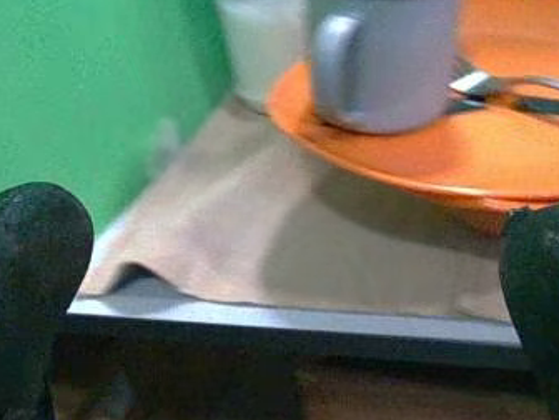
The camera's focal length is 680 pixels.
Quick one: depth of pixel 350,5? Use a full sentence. Relative to the camera, pixel 350,5 sits at a depth of 11.9in.
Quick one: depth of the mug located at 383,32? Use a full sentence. Relative to the camera, the mug located at 383,32 sits at a depth of 12.1in.
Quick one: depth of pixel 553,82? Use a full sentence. Relative to the camera, pixel 553,82 sits at a depth of 13.6in.
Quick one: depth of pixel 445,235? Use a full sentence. Relative to the camera, pixel 445,235 sits at a depth of 14.5in.
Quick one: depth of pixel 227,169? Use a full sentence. Relative to the camera, pixel 227,169 sits at a depth of 18.3in.
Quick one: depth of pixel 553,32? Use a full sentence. Relative to the camera, pixel 553,32 sits at a depth of 16.1in.
